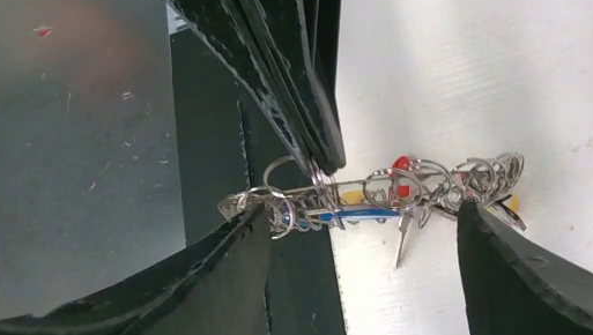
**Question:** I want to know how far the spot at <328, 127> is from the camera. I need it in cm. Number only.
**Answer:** 17.4

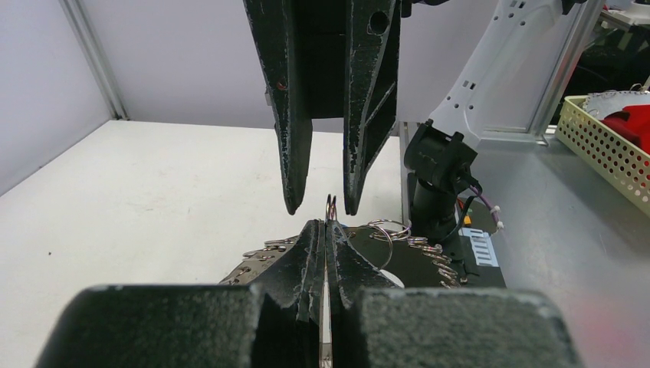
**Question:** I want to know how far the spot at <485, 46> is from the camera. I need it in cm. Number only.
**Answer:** 40.4

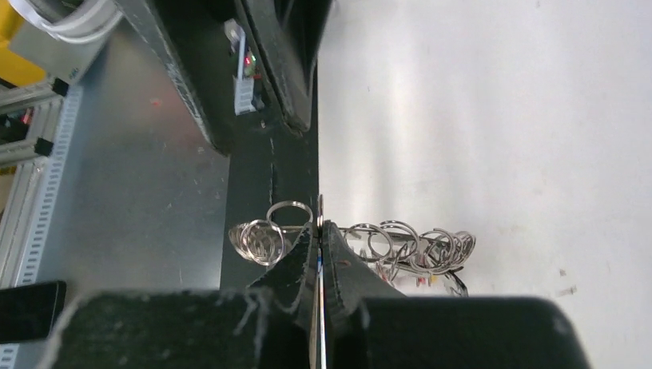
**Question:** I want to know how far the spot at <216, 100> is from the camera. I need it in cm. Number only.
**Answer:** 14.7

